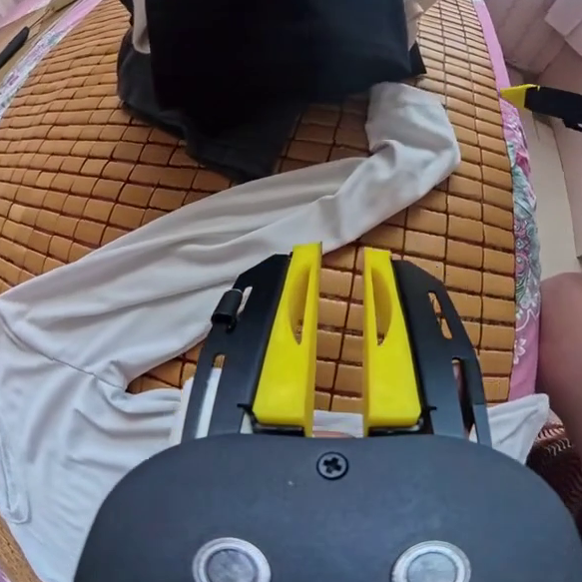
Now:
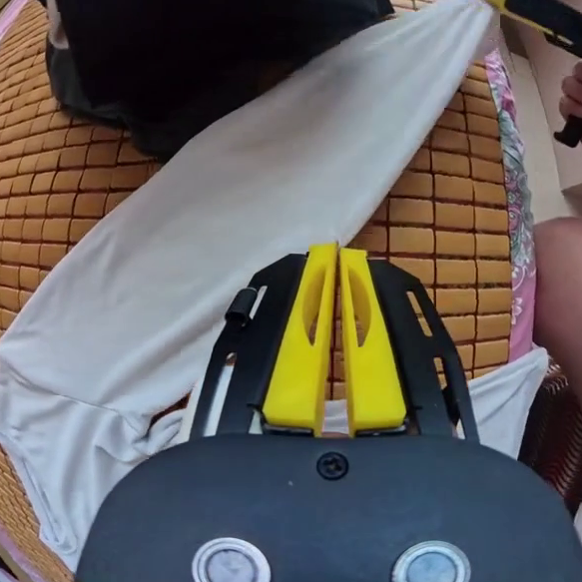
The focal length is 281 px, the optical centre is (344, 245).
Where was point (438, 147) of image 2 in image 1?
[454, 192]
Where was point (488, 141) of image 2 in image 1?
[501, 191]
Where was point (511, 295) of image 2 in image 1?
[515, 335]
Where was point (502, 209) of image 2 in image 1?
[510, 253]
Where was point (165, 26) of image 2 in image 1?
[235, 54]
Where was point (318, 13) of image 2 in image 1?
[361, 65]
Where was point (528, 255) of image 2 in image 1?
[534, 299]
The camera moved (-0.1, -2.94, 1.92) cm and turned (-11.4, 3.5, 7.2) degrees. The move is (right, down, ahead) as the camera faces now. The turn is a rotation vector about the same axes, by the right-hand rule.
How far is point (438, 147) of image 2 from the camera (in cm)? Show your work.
In image 1: (454, 192)
Lens distortion: too large to triangulate
Depth by eye ≈ 23.6 cm
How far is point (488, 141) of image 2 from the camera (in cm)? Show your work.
In image 1: (501, 191)
Lens distortion: too large to triangulate
Depth by eye ≈ 24.7 cm
